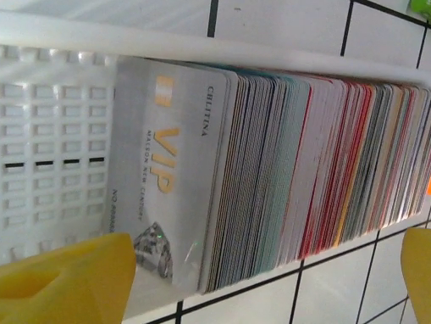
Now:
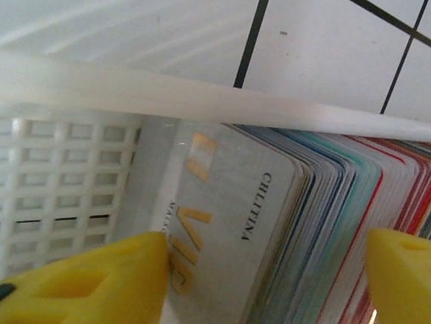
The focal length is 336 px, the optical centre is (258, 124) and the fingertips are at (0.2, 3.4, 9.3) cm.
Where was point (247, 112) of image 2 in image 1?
[199, 50]
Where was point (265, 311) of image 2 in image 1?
[236, 184]
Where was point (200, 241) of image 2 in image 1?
[174, 149]
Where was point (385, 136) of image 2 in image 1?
[329, 71]
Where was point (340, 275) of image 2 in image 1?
[297, 167]
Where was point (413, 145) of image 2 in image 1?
[356, 78]
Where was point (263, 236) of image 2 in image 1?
[216, 127]
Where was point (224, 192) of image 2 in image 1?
[184, 109]
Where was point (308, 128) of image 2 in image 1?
[256, 64]
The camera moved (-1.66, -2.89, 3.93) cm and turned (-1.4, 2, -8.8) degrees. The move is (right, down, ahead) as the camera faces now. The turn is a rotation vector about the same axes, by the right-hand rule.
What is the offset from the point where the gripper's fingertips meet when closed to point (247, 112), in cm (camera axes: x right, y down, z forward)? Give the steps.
Match in image 1: (199, 50)
Lens distortion: small
Corrected for the turn = (199, 50) rotated by (1.4, -2, 8.8) degrees = (199, 32)
Disparity in y = 32 - 112 = -80 px
Pixels from centre = 32 - 124 = -92 px
Depth = (focal length * move down - pixels from centre * move ahead) / disparity = (336 * (-2.89) - (-92) * 3.93) / (-80) = (-971.04 - (-361.56)) / (-80) = -609.48 / (-80) = 7.6 cm
Right of the camera = (x - centre x) * depth / focal length = (247 - 258) * 7.6 / 336 = -0.2 cm
Down from the camera = (y - centre y) * depth / focal length = (112 - 124) * 7.6 / 336 = -0.3 cm
From the fingertips = (right, down, depth) - fingertips = (-0.2, -0.3, 7.6) - (0.2, 3.4, 9.3) = (-0.4, -3.7, -1.7) cm
Between the fingers? no
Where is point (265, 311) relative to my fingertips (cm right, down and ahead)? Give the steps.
Match in image 1: (236, 184)
Lens distortion: small
Corrected for the turn = (236, 184) rotated by (1.4, -2, 8.8) degrees = (216, 171)
Disparity in y = 171 - 311 = -140 px
Pixels from centre = 171 - 124 = 47 px
Depth = (focal length * move down - pixels from centre * move ahead) / disparity = (336 * (-2.89) - 47 * 3.93) / (-140) = (-971.04 - 184.71) / (-140) = -1155.75 / (-140) = 8.3 cm
Right of the camera = (x - centre x) * depth / focal length = (265 - 258) * 8.3 / 336 = 0.2 cm
Down from the camera = (y - centre y) * depth / focal length = (311 - 124) * 8.3 / 336 = 4.6 cm
From the fingertips = (right, down, depth) - fingertips = (0.2, 4.6, 8.3) - (0.2, 3.4, 9.3) = (0.0, 1.2, -1.0) cm
Between the fingers? yes
